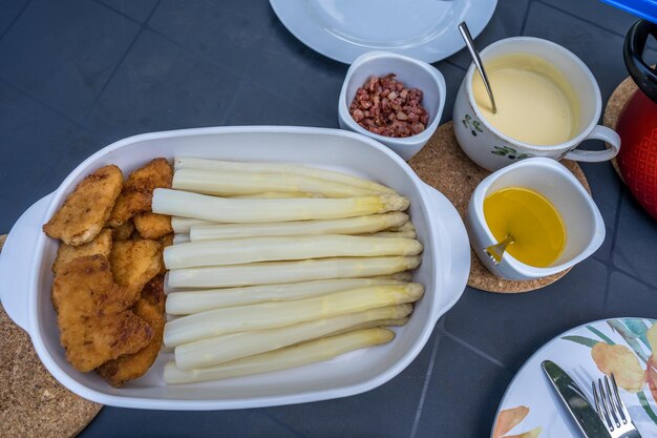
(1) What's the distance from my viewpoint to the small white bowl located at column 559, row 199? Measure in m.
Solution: roughly 0.64 m
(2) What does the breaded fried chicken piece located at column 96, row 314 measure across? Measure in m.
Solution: roughly 0.06 m
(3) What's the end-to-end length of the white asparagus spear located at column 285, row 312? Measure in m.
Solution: roughly 0.22 m
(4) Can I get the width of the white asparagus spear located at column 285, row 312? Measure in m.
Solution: roughly 0.02 m
